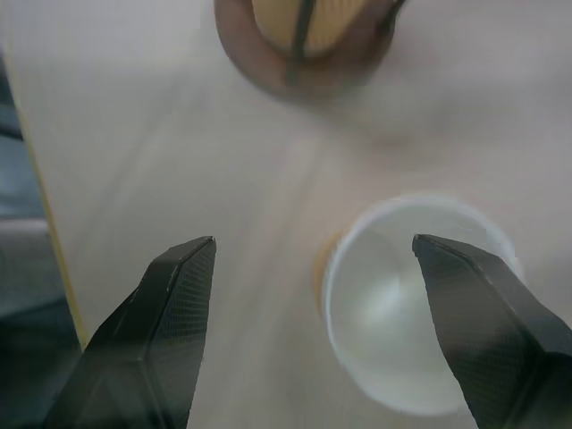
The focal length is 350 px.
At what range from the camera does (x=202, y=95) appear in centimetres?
20.0

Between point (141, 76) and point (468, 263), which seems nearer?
point (468, 263)

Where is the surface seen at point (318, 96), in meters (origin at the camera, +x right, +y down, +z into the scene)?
(0.022, -0.069, 0.207)

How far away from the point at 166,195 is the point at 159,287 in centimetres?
13.5

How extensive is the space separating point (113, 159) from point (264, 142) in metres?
0.08

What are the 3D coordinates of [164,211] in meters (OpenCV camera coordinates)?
(-0.065, -0.002, 0.195)

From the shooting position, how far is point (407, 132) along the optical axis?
215 mm

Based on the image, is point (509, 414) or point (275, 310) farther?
point (275, 310)

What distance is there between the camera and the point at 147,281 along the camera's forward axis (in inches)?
2.79

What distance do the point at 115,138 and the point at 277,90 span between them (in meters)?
0.09

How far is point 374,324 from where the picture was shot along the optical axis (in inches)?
7.75

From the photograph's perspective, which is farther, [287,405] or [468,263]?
[287,405]

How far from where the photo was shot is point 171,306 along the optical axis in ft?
0.22

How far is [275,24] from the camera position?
0.18 meters

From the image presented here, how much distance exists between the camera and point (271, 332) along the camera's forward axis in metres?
0.20

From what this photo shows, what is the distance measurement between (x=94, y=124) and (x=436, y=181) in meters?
0.20

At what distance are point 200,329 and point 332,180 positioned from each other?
0.14 m

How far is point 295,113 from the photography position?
206 millimetres

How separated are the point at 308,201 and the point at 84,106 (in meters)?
0.14

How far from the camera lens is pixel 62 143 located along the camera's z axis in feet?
0.62

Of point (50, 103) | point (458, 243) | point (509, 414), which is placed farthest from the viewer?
point (50, 103)

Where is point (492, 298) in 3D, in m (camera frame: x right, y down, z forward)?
(0.041, 0.016, 0.068)

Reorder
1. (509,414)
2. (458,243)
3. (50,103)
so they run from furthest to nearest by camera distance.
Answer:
(50,103), (458,243), (509,414)
